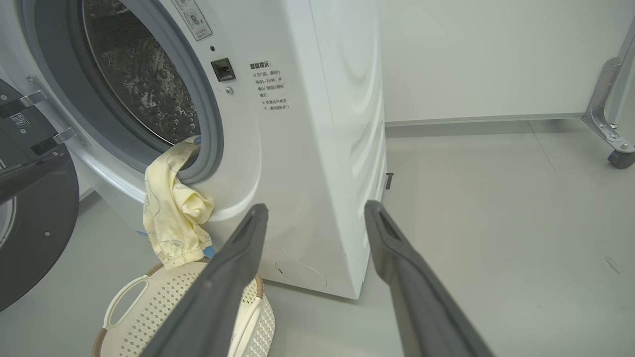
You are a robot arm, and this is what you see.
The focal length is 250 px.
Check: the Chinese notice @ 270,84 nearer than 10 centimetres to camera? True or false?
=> false
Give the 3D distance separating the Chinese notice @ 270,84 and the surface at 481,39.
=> 643 millimetres
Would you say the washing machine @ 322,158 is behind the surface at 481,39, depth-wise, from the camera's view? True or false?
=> false
